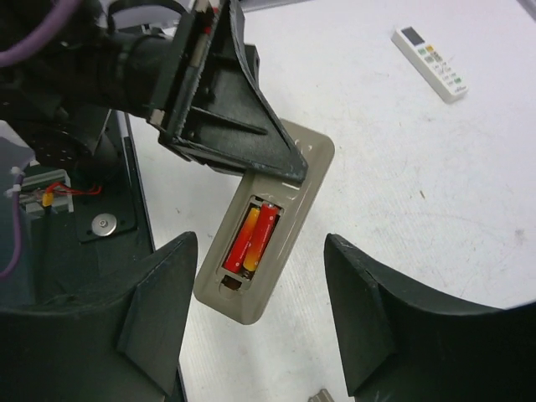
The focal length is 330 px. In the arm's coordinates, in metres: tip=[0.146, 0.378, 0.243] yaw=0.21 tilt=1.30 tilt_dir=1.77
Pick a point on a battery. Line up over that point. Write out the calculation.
Battery: pixel (233, 263)
Going straight down, the gripper lands at: (258, 270)
Offset right in the picture ~ -0.016 m
Offset up in the picture ~ 0.005 m
Picture right, in the arm's axes = (cos(yaw), sin(yaw)) = (cos(0.21), sin(0.21)) = (0.978, 0.208)
Picture up, in the arm's axes = (-sin(yaw), cos(yaw)) = (-0.208, 0.978)
Move = offset right * picture right + offset up * picture up = -0.016 * (0.978, 0.208) + 0.005 * (-0.208, 0.978) = (-0.017, 0.002) m
Goal = tip + move = (0.146, 0.378) + (-0.017, 0.002) = (0.129, 0.380) m
Length of the move = sqrt((-0.017)**2 + 0.002**2) = 0.017 m
Lined up to begin with (within 0.02 m)? 0.017 < 0.02, so yes
